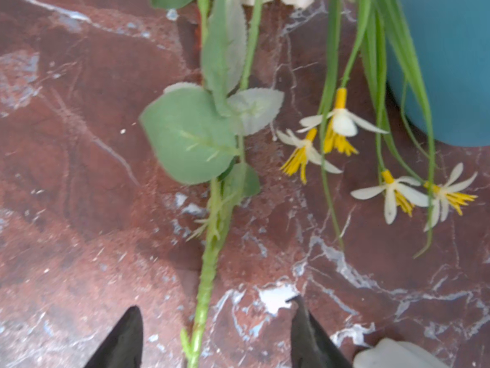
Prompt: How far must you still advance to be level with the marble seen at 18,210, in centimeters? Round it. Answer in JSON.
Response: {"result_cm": 4}

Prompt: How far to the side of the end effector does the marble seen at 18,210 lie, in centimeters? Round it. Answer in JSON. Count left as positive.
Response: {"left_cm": 9}

